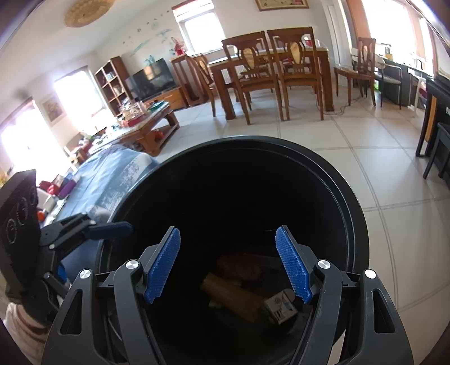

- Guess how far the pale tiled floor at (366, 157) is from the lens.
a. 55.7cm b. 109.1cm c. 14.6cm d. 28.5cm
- b
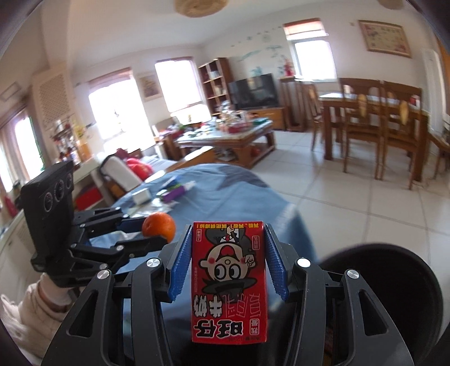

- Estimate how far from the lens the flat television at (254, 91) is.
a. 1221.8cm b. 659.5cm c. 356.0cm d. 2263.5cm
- c
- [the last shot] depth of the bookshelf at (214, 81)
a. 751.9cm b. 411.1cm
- b
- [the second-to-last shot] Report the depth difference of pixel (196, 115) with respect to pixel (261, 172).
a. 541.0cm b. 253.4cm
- b
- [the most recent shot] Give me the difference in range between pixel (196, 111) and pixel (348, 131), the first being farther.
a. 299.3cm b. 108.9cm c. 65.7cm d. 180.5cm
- a
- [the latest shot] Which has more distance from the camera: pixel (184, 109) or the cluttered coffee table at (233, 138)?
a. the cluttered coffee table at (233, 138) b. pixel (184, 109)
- b
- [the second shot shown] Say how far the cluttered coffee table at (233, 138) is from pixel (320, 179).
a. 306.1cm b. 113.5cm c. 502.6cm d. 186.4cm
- b
